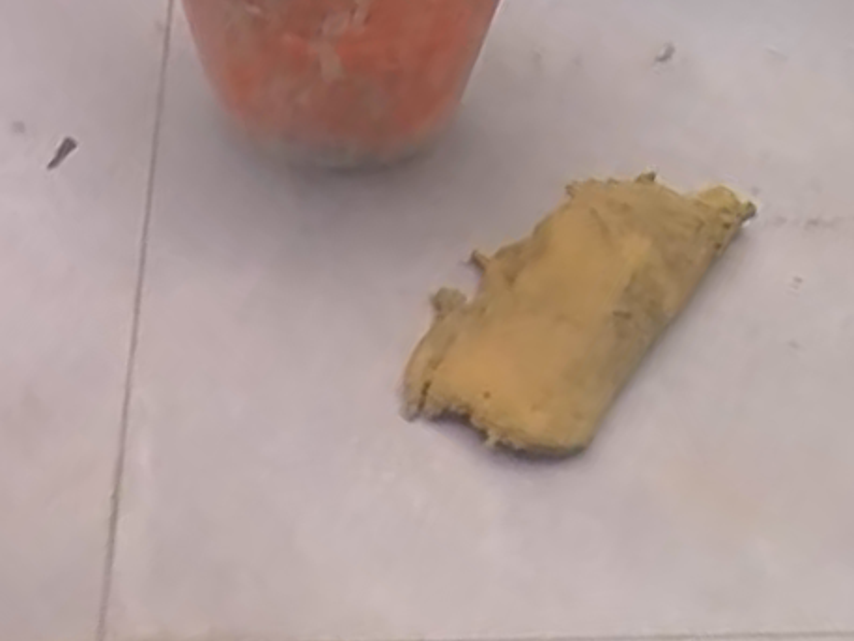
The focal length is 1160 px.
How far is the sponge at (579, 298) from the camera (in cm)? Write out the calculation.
Opposite edges: (404, 413), (751, 203)
Real span ≈ 20.6 cm
Span in pixels = √((751 - 404)² + (413 - 203)²) = 406 px
Distance = focal length × real span / span in pixels = 1160 × 20.6 / 406 = 58.9 cm
